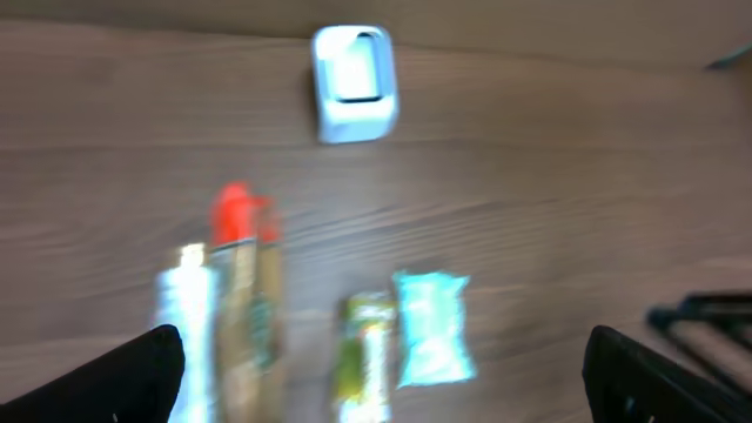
Prompt: Is it an upward or downward move in the gripper's image to point at the scanner?
Response: It has to go up to point at the scanner.

Prompt: Looking at the image, is the scanner situated on the gripper's left or right?
Response: Left for the scanner.

Prompt: Is the pasta pack to your left, gripper-wise? Write 1 for yes and 0 for no.
Response: 1

Prompt: How far is it from the fingertips to the teal packet?
Response: Around 14.8 inches to the teal packet.

Prompt: What's the camera's distance to the pasta pack?
Response: Close to 14.9 inches.

